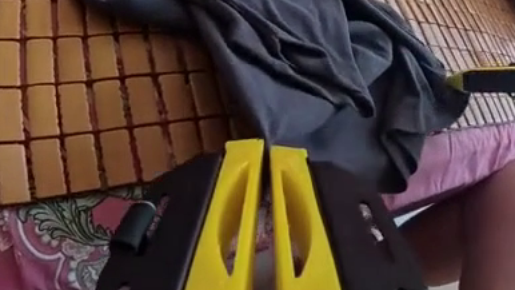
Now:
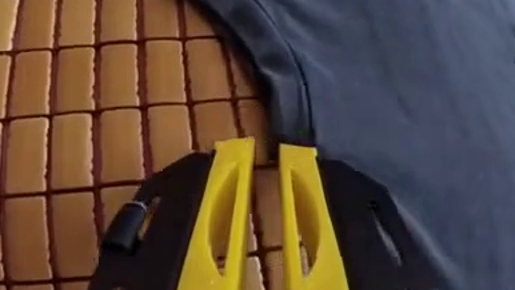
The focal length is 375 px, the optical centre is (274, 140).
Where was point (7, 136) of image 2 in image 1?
out of view
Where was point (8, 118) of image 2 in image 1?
out of view
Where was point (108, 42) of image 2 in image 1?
out of view
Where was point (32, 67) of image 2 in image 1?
out of view
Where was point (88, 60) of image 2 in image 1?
out of view
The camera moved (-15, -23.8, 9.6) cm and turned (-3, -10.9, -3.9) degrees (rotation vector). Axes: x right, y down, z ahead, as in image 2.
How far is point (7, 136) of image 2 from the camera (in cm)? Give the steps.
Same point in image 1: out of view, so can't triangulate
Depth ≈ 14.3 cm
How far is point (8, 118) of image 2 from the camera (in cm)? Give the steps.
Same point in image 1: out of view, so can't triangulate
Depth ≈ 14.6 cm
